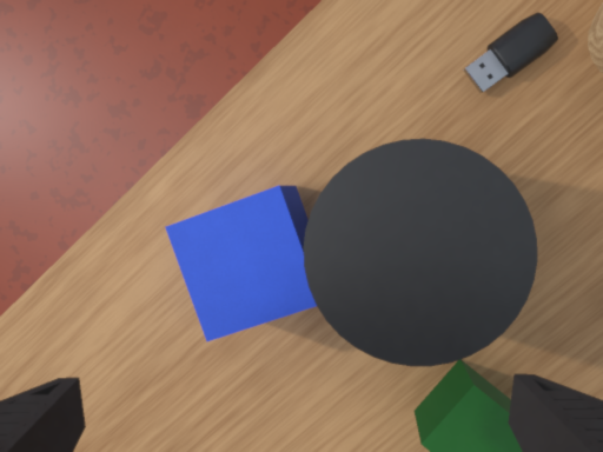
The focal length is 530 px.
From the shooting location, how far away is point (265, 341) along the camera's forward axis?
9.27 inches

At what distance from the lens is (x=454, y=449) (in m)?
0.198

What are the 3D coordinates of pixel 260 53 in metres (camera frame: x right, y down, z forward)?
(-0.017, -0.074, 0.227)

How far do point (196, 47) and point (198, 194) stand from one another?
2.51 inches

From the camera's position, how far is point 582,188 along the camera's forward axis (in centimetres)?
21.5

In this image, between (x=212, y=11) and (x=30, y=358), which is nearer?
(x=212, y=11)

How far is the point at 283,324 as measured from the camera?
234 millimetres

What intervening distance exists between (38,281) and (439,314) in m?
0.190

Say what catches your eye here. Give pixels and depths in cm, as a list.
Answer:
- cube (245,261): 18.8 cm
- cylinder (421,252): 14.4 cm
- plug (512,52): 20.4 cm

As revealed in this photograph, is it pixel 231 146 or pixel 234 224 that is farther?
pixel 231 146

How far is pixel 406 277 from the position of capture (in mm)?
144

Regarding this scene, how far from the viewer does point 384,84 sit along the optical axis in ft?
0.725

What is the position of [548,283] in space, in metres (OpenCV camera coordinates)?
(0.102, 0.024, 0.219)

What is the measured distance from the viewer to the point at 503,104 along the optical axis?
21.6 centimetres

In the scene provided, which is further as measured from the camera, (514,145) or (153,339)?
(153,339)

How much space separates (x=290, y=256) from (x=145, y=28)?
125 millimetres

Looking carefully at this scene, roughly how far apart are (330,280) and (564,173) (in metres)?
0.125

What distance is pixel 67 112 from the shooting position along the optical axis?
0.786ft
